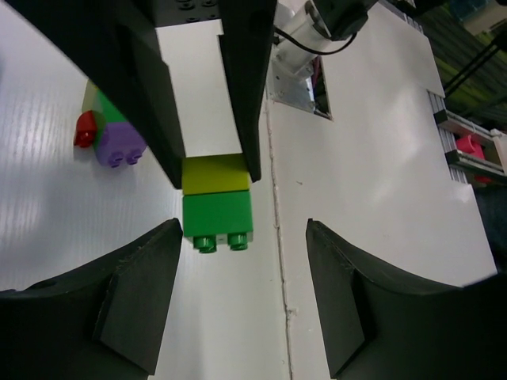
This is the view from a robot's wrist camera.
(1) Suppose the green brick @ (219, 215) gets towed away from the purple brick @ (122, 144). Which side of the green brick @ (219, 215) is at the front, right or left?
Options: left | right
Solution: right
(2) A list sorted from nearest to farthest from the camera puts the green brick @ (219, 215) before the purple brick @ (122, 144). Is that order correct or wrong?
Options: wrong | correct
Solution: correct
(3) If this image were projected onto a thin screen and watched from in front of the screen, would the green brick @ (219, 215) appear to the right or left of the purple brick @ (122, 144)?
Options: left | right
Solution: right
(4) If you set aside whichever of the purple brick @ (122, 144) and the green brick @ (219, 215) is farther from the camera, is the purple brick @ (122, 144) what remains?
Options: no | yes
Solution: no
